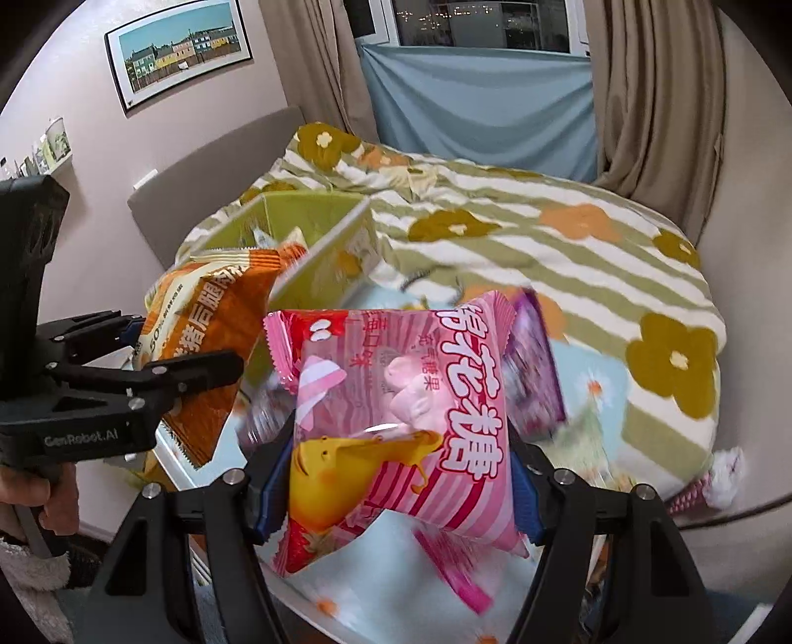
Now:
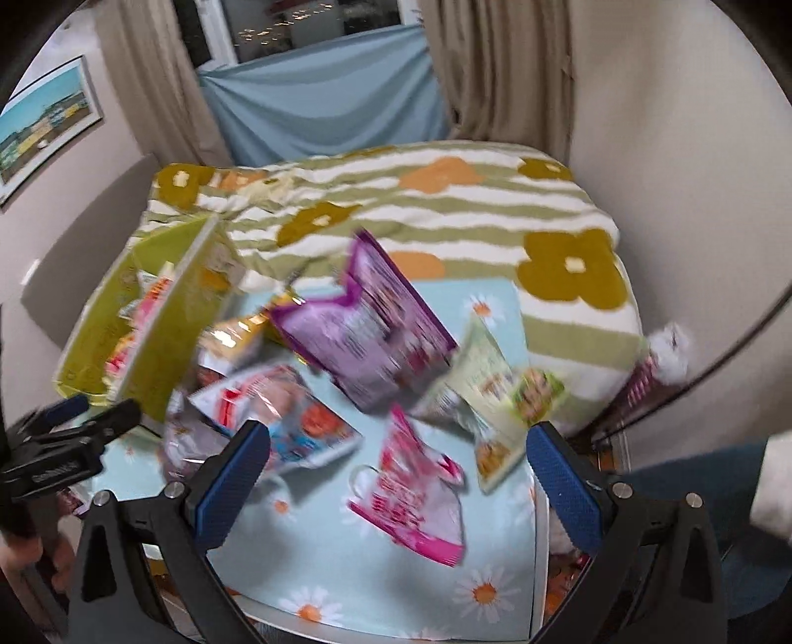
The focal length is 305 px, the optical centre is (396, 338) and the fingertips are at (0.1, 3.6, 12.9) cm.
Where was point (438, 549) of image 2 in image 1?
[474, 596]
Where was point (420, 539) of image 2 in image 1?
[464, 584]
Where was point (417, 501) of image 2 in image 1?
[479, 551]
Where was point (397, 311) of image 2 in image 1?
[535, 379]
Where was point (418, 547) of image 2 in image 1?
[460, 589]
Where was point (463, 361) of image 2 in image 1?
[569, 441]
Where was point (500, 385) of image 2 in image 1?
[594, 481]
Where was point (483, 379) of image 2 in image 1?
[584, 465]
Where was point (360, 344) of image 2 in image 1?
[494, 398]
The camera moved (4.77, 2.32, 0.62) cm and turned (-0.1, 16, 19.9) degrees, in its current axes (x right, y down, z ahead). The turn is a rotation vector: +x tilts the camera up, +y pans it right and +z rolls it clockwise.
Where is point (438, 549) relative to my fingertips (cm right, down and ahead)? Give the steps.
Same point in image 1: (474, 596)
Lens distortion: too large to triangulate
Depth ≈ 17.9 cm
Right of the camera ≈ 3.0 cm
Down from the camera ≈ 15.1 cm
From the fingertips = (right, down, depth) - fingertips = (3.0, 15.1, 17.9) - (0.1, 3.6, 12.9) = (2.9, 11.5, 5.0) cm
Is that point where the fingertips would close? no
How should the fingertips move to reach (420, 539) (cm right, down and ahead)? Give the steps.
Same point in image 1: (464, 584)
Lens distortion: too large to triangulate
Depth ≈ 18.7 cm
Right of the camera ≈ 1.8 cm
Down from the camera ≈ 14.7 cm
From the fingertips = (right, down, depth) - fingertips = (1.8, 14.7, 18.7) - (0.1, 3.6, 12.9) = (1.7, 11.1, 5.8) cm
Is that point where the fingertips would close? no
